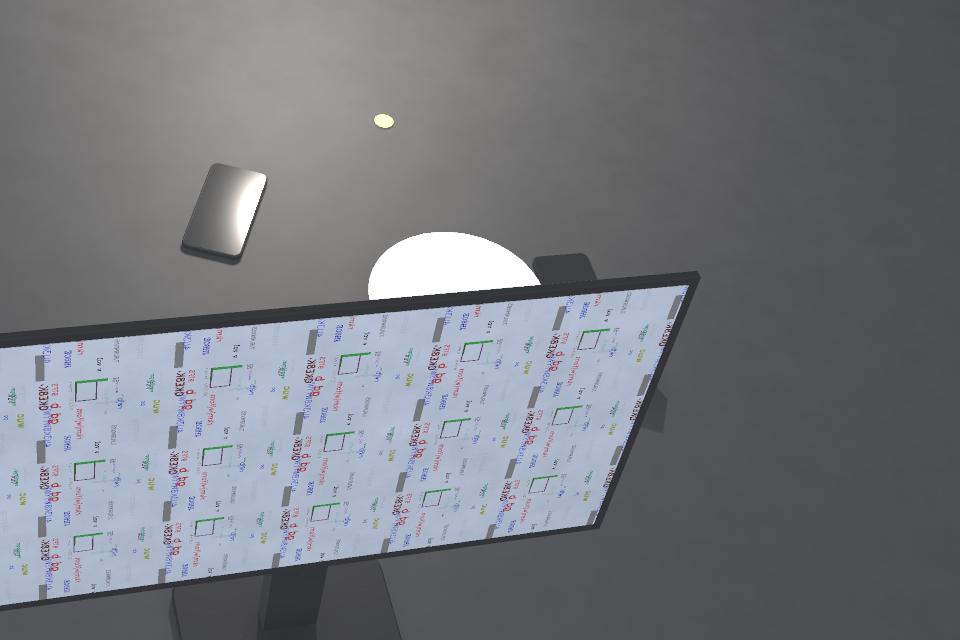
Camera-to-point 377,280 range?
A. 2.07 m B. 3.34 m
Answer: A. 2.07 m
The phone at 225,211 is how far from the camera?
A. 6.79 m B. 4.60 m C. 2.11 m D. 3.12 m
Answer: C. 2.11 m
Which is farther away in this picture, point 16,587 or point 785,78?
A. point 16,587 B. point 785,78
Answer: B. point 785,78
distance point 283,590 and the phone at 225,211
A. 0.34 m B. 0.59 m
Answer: B. 0.59 m
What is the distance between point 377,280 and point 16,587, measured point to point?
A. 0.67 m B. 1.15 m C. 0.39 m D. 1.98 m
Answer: A. 0.67 m
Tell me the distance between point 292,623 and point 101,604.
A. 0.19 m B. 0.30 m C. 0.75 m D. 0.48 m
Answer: A. 0.19 m
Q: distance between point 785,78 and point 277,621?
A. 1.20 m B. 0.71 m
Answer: A. 1.20 m
